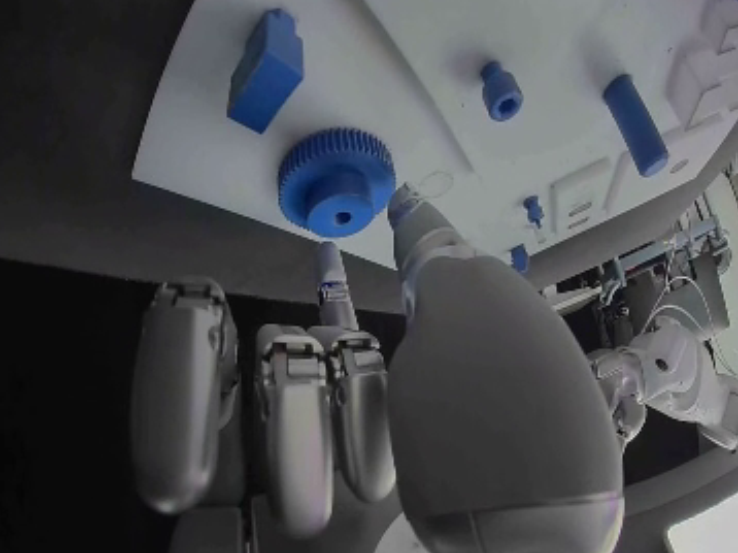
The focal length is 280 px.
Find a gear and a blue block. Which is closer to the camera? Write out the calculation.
Gear: pixel (337, 178), depth: about 11.7 cm
Blue block: pixel (266, 67), depth: about 5.5 cm
Compare the depths: 5.5 < 11.7
Closer: blue block
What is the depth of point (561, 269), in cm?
51.1
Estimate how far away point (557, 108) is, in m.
0.103
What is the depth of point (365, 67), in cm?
8.7
